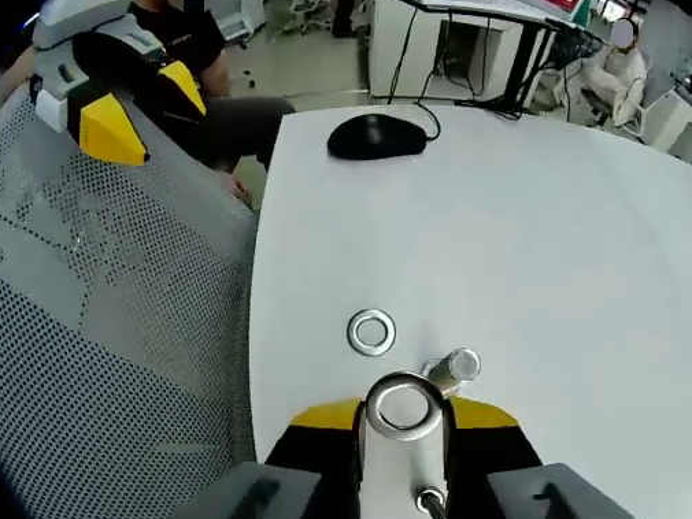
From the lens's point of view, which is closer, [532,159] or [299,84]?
[532,159]

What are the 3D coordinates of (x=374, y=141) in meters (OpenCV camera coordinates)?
(0.028, -0.127, 0.295)

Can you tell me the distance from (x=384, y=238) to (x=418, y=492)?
0.679ft

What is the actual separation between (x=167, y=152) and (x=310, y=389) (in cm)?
21.5

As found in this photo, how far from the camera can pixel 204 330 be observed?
0.213 m

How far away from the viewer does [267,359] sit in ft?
0.679

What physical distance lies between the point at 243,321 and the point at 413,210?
0.626 ft

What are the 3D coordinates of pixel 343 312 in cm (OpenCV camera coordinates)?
(-0.2, 4.1, 22.1)

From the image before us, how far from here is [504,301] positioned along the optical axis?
0.695 ft

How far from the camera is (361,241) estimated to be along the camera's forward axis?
25.4cm

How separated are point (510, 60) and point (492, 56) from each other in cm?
12.9

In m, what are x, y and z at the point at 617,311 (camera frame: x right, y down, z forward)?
(0.265, 0.050, 0.190)

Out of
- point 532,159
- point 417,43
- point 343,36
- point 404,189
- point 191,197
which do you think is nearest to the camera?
point 191,197

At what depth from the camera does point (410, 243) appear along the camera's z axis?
0.249 meters

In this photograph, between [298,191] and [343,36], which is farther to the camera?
[343,36]

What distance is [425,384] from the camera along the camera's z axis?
122 mm

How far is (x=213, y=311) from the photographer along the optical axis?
0.745 ft

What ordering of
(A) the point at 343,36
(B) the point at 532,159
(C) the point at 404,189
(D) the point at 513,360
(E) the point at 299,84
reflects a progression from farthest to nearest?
1. (A) the point at 343,36
2. (E) the point at 299,84
3. (B) the point at 532,159
4. (C) the point at 404,189
5. (D) the point at 513,360

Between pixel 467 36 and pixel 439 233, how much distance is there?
2.437m

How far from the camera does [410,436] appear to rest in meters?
0.114

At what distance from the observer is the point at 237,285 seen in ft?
0.853

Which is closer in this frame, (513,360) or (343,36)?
(513,360)

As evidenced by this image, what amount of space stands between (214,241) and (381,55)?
1912mm
